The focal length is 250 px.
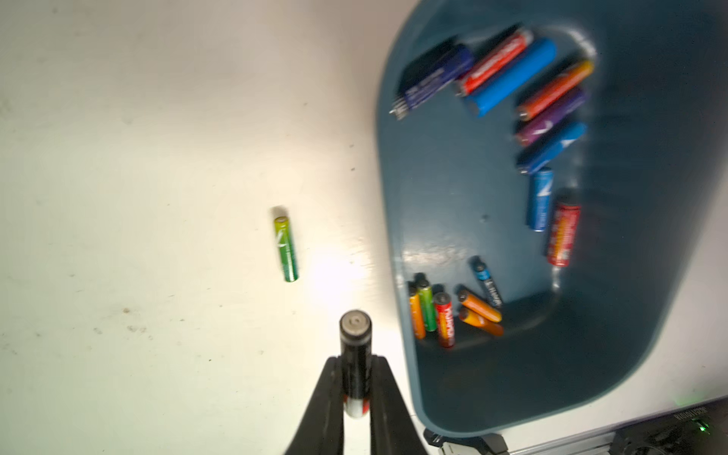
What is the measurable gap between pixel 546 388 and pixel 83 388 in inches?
13.96

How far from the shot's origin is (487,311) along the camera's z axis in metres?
0.21

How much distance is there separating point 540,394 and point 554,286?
0.267ft

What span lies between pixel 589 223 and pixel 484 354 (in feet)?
0.41

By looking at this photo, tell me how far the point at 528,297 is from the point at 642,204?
3.93 inches

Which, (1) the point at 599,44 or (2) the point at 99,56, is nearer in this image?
(2) the point at 99,56

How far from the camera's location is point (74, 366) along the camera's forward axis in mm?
189

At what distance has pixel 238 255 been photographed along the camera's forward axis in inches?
6.81

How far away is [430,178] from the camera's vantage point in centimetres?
16.7

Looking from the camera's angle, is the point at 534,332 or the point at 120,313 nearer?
the point at 120,313

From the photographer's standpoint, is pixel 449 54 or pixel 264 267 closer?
pixel 449 54

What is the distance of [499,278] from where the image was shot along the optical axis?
20.8cm

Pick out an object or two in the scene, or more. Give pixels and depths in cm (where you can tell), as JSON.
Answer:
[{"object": "bench", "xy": [138, 157], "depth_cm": 14.3}, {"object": "black battery", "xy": [355, 335], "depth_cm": 7.4}, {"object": "box", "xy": [388, 205]}, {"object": "green battery", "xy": [286, 249], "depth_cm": 16.6}]

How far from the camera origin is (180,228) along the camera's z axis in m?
0.16

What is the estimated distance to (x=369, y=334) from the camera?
7.7 cm

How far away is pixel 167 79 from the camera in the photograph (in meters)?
0.13

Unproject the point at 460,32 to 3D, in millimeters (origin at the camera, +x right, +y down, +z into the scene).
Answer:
(54, -97, 137)

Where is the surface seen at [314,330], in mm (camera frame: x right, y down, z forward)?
(-37, 80, 206)
